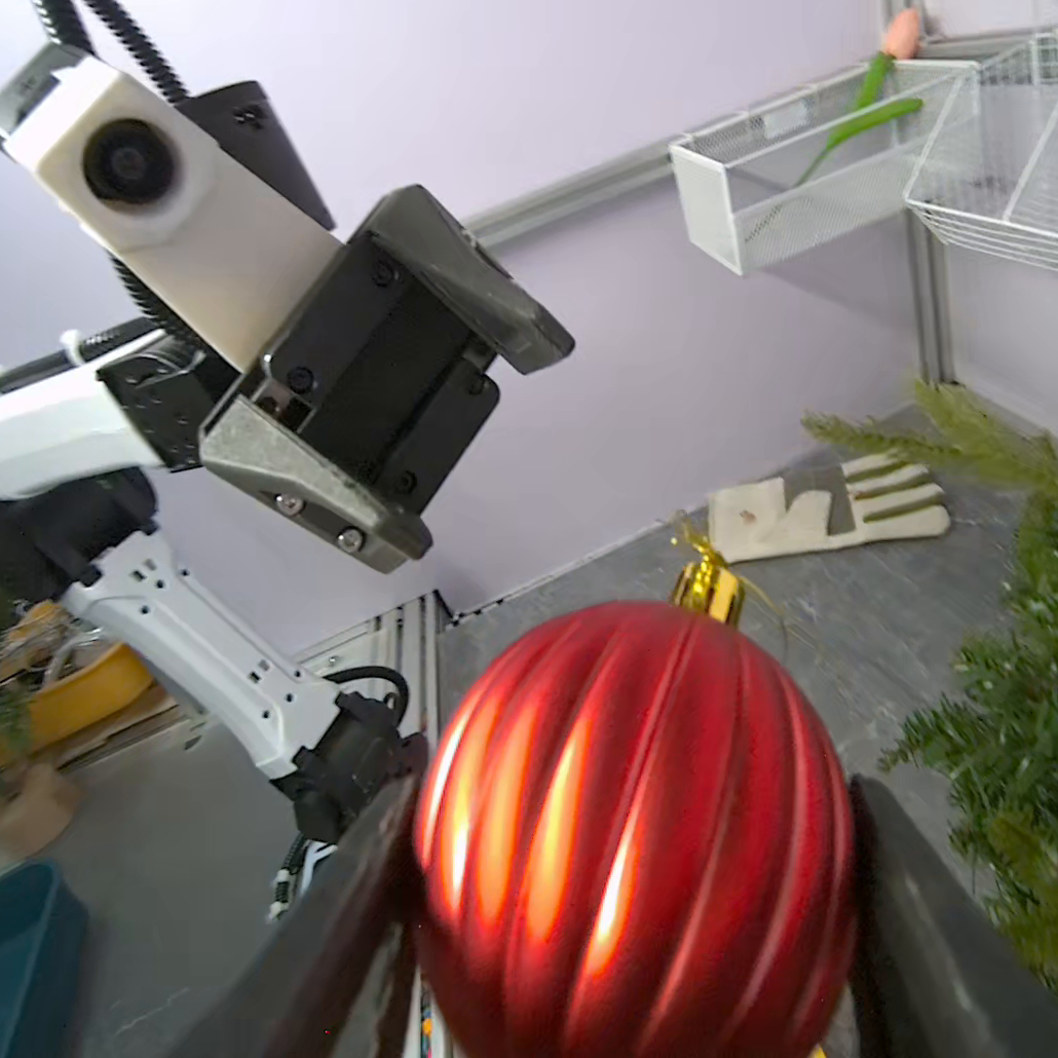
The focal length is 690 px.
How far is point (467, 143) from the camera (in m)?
0.694
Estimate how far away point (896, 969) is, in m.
0.063
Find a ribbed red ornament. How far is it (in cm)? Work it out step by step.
Location: (634, 808)
Opposite edges: (415, 835), (852, 835)
Apparent size = 852 − 415 = 437 px
Physical size ≈ 4.8 cm
Depth = focal length × physical size / apparent size = 690 × 4.8 / 437 = 7.6 cm
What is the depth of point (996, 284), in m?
0.776
